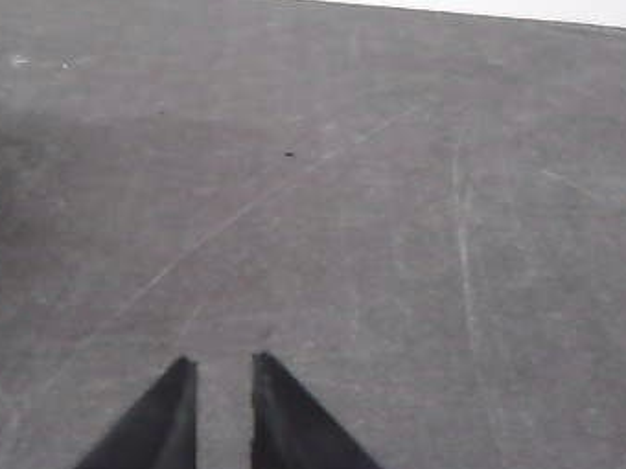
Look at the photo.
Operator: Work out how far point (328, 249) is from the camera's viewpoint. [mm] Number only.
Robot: 393
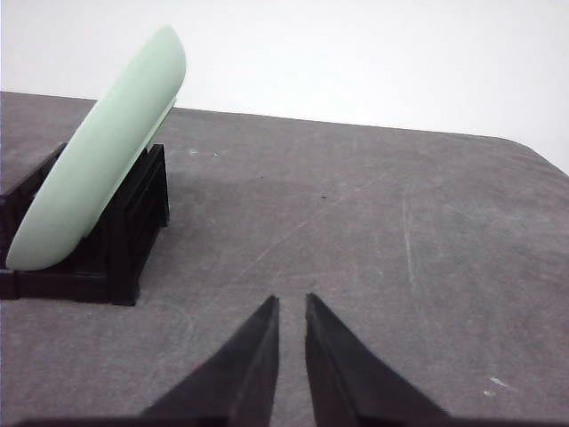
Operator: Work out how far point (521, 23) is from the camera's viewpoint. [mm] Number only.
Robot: 637
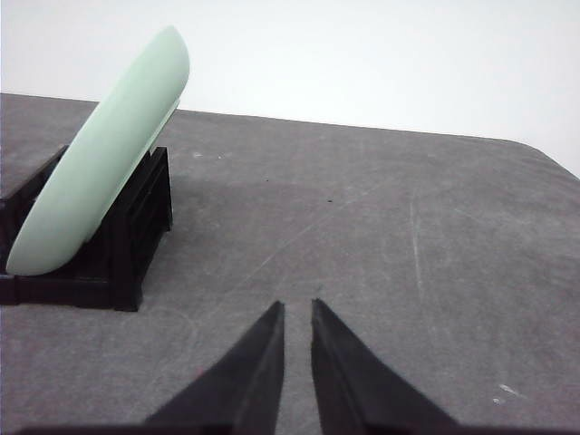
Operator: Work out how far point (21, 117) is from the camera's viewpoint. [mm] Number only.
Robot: 591
